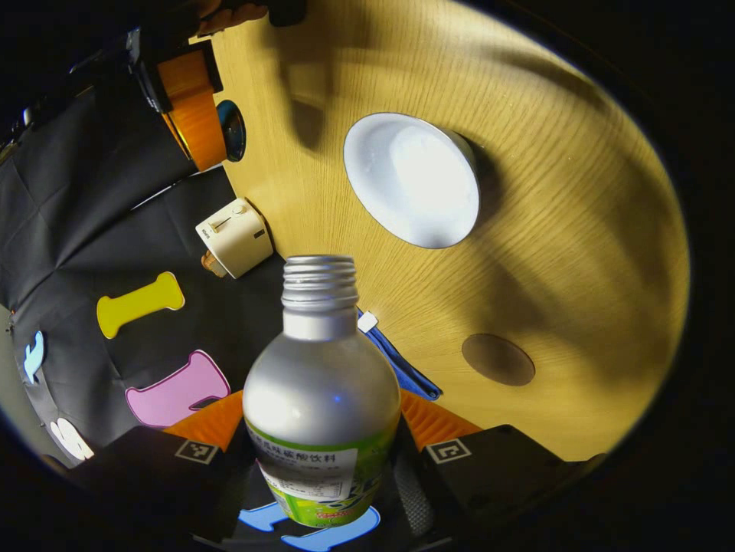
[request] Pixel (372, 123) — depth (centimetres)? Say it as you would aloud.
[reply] ten centimetres
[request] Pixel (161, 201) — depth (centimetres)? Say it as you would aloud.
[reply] fifty-six centimetres
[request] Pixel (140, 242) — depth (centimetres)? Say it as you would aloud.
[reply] fifty-four centimetres
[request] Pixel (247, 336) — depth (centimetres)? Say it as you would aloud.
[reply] fifty centimetres
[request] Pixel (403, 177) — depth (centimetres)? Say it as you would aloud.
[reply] fourteen centimetres
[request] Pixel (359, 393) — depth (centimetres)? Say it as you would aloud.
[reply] seven centimetres
